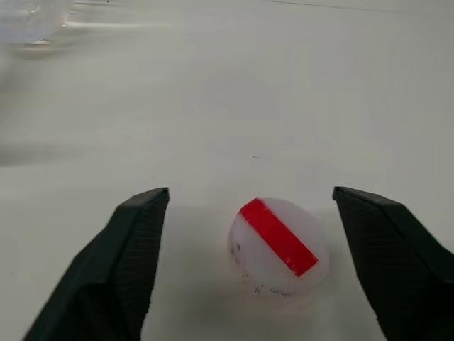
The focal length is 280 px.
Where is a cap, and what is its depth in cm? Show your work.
Pixel: (279, 246)
Opposite edges: (229, 248), (326, 248)
Size in the image = 326 - 229 = 97 px
True size ≈ 3.3 cm
Distance = focal length × true size / size in the image = 280 × 3.3 / 97 = 9.5 cm
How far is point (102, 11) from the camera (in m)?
0.22
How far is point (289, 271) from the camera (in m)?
0.09
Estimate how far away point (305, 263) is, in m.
0.09
